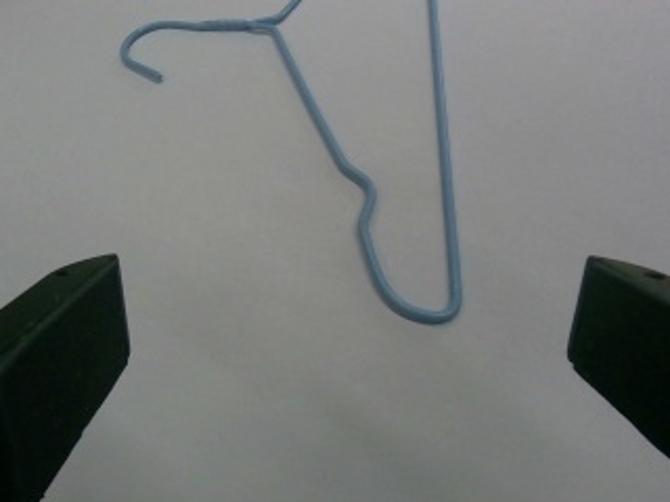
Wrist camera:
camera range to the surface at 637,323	3.2 in.
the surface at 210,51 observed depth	11.2 in.
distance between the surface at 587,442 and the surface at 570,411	0.4 in.
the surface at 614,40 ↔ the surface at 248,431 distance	11.3 in.
